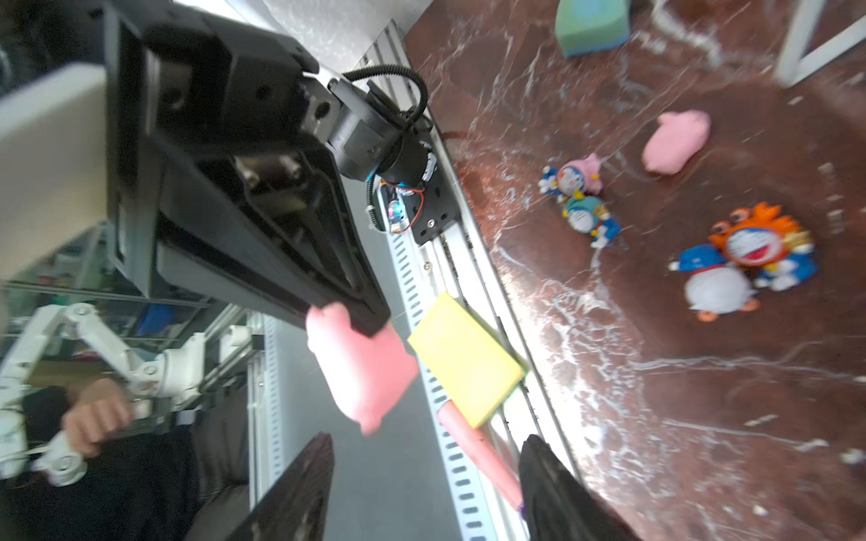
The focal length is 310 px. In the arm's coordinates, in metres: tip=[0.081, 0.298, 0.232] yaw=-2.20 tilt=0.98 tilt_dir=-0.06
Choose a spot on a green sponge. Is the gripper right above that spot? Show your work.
Green sponge: at (591, 21)
Where the gripper would land: (578, 400)
Gap right in the picture ≈ 0.066 m
Gap up in the picture ≈ 0.309 m
Picture right, in the arm's axes = (cos(yaw), sin(yaw)) = (cos(-2.20), sin(-2.20)) = (-0.589, -0.808)
Picture up, in the arm's axes = (-sin(yaw), cos(yaw)) = (0.808, -0.589)
Move = gap right × picture right + gap up × picture up = 0.066 × (-0.589, -0.808) + 0.309 × (0.808, -0.589) = (0.211, -0.235) m
New position = tip + move = (0.081, 0.298) + (0.211, -0.235) = (0.292, 0.063) m
Distance to move = √(0.211² + (-0.235)²) = 0.316 m
Lined up (within 0.02 m)? 0.316 ≥ 0.02, so no
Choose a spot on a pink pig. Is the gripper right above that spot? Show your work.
Pink pig: at (681, 136)
Where the gripper would land: (578, 400)
Gap right in the picture ≈ 0.103 m
Gap up in the picture ≈ 0.178 m
Picture right, in the arm's axes = (cos(yaw), sin(yaw)) = (cos(-2.20), sin(-2.20)) = (-0.589, -0.808)
Picture up, in the arm's axes = (-sin(yaw), cos(yaw)) = (0.808, -0.589)
Move = gap right × picture right + gap up × picture up = 0.103 × (-0.589, -0.808) + 0.178 × (0.808, -0.589) = (0.083, -0.188) m
New position = tip + move = (0.081, 0.298) + (0.083, -0.188) = (0.164, 0.110) m
Distance to move = √(0.083² + (-0.188)²) = 0.206 m
Lined up (within 0.02 m)? 0.206 ≥ 0.02, so no
